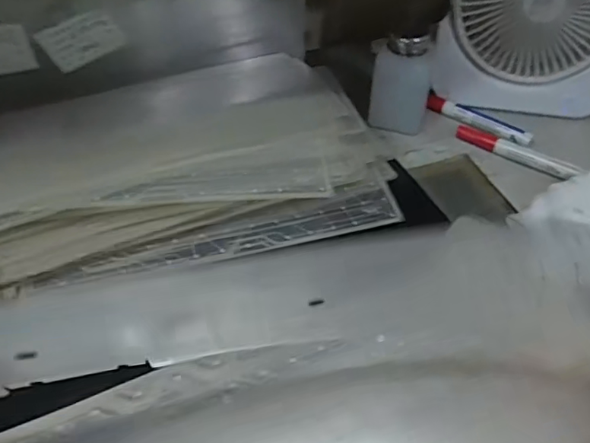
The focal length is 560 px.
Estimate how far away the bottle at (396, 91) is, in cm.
54.4
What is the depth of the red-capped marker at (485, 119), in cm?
58.0
